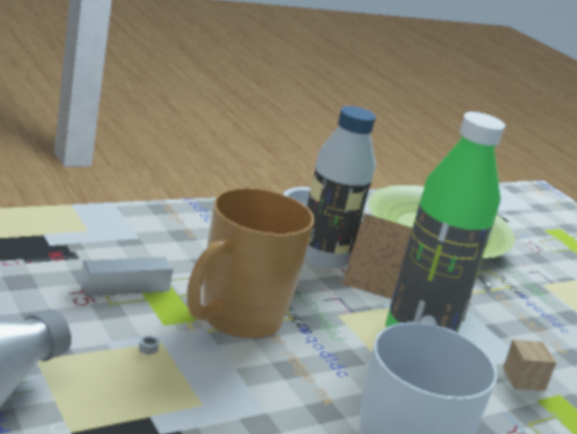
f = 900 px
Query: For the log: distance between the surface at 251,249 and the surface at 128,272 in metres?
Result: 0.108
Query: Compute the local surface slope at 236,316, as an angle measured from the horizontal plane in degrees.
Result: 83
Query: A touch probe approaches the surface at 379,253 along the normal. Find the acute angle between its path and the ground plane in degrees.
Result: 38
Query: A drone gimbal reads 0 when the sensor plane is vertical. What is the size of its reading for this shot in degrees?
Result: 26
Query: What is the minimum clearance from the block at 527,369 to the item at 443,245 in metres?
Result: 0.041
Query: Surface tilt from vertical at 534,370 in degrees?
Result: 0
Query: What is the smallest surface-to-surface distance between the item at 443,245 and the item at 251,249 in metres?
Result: 0.078
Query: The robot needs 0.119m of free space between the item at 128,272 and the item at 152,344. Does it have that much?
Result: No
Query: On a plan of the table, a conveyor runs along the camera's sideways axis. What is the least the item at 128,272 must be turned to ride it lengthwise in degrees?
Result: 24
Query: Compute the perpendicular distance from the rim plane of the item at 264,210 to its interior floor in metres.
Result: 0.083
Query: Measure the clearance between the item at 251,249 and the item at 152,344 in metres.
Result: 0.027
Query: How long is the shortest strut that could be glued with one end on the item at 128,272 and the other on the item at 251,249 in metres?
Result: 0.026
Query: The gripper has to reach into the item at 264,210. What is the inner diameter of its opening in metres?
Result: 0.070
